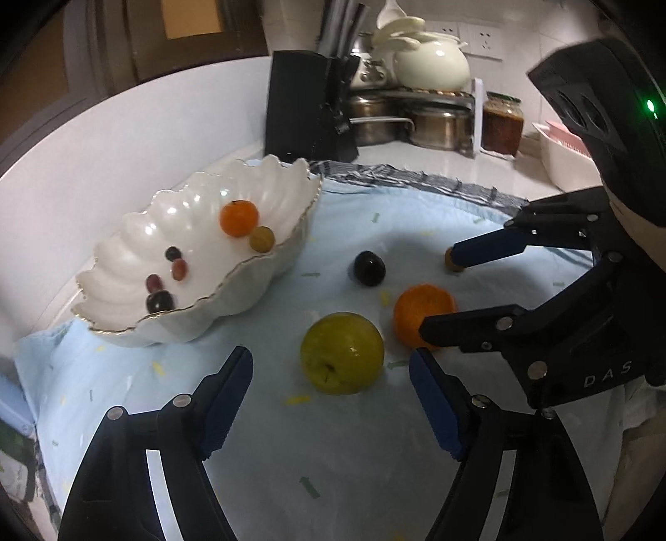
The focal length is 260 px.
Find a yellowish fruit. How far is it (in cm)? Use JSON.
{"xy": [261, 238], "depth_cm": 24.0}
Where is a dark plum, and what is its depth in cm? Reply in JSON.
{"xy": [369, 269], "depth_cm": 20.1}
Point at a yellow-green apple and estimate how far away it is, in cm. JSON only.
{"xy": [342, 353], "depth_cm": 12.9}
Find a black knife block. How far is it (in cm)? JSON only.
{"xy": [308, 108], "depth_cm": 33.9}
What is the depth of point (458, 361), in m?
0.150
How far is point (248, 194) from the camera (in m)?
0.313
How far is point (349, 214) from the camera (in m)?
0.284
